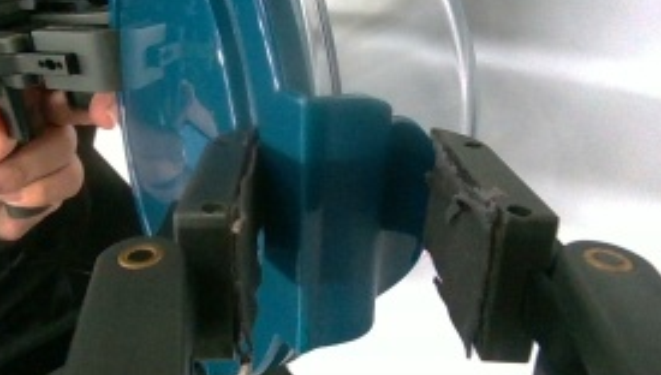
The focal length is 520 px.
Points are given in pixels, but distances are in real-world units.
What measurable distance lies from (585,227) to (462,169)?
0.301 ft

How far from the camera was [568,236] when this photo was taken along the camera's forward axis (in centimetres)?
16.3

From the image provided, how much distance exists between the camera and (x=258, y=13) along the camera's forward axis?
9.0 cm

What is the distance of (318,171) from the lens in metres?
0.086

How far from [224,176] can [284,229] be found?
0.73 inches

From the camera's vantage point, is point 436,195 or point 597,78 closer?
point 436,195

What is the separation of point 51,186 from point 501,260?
253mm

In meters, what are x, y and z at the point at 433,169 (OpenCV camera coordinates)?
(0.018, -0.003, 0.096)

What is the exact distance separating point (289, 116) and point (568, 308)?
0.048 meters

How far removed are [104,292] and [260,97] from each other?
0.046 metres

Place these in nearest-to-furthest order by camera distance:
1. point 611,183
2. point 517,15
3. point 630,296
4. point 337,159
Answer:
1. point 630,296
2. point 337,159
3. point 611,183
4. point 517,15

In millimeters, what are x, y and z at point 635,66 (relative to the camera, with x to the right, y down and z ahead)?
(87, -35, 154)

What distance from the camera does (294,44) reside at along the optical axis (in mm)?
90

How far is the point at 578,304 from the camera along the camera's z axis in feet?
0.211

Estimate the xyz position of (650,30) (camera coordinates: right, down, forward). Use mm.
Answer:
(90, -45, 152)

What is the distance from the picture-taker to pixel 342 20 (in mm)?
258

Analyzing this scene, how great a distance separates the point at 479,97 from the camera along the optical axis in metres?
0.192

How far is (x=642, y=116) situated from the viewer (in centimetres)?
15.1

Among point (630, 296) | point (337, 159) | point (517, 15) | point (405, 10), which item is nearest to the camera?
point (630, 296)

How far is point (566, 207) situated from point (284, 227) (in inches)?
4.25

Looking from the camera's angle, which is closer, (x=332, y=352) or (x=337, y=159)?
(x=337, y=159)

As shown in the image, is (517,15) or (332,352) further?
(332,352)

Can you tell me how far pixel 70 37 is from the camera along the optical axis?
0.612ft
